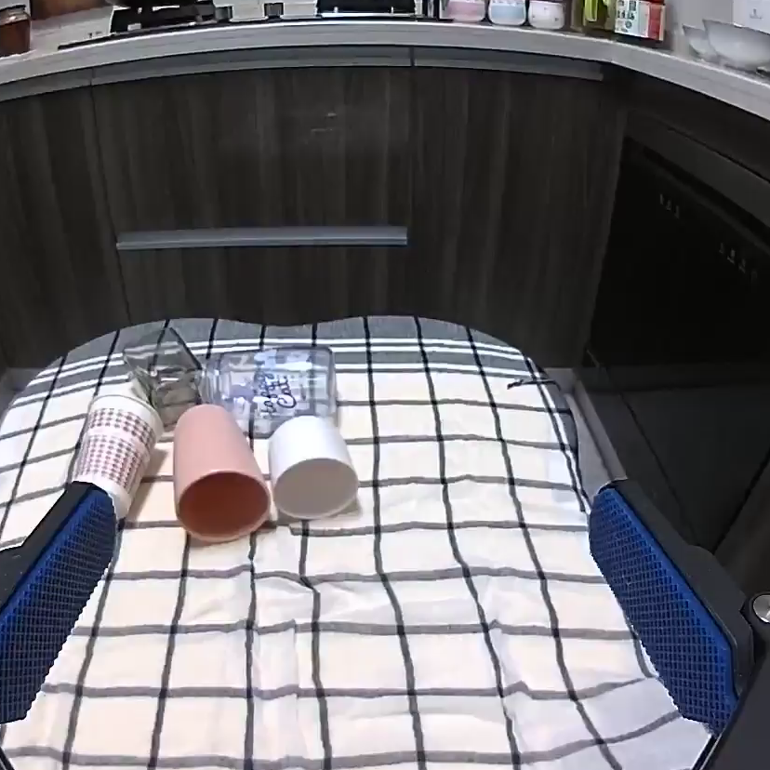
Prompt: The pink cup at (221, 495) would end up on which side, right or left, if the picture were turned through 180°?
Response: right

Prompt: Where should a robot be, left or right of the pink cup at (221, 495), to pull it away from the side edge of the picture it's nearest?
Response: right

